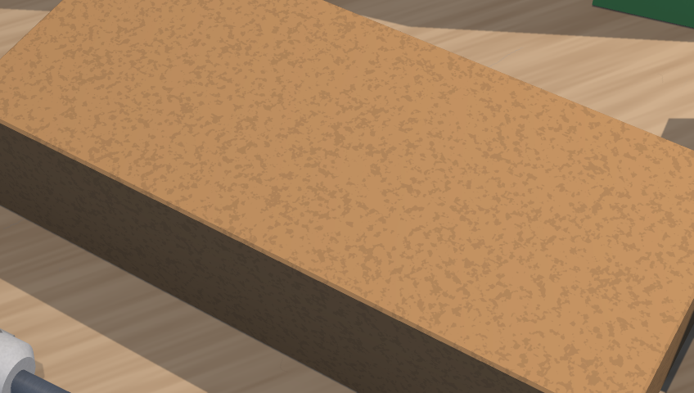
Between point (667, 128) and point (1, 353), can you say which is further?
point (667, 128)

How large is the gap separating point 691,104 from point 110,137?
194 mm

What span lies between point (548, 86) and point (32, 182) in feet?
0.567

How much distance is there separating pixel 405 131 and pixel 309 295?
0.055 m

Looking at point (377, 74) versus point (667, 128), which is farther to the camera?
point (667, 128)

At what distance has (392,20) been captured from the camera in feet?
1.434

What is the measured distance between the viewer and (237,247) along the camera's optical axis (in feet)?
1.057

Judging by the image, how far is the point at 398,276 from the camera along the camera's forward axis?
0.311 meters

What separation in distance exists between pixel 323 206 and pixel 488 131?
0.052 meters

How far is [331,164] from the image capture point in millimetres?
333

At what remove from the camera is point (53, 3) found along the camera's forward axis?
1.465 feet

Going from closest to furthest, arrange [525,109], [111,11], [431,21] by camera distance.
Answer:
[525,109] < [111,11] < [431,21]

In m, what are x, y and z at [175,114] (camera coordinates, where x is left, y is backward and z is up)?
(0.048, -0.346, 0.023)

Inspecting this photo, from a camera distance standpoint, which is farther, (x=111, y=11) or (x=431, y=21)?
(x=431, y=21)

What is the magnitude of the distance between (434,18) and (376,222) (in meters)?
0.138

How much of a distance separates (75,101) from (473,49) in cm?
14.6

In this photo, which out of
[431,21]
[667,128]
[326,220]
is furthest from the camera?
[431,21]

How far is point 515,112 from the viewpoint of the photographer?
34.3cm

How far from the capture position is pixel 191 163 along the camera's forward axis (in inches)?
13.18

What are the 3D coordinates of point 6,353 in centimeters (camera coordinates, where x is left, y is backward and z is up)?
(9.2, -33.3, -4.2)

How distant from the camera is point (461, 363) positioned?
302 mm

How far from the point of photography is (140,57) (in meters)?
0.360

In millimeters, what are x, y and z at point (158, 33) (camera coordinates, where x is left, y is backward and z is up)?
(56, -366, 49)
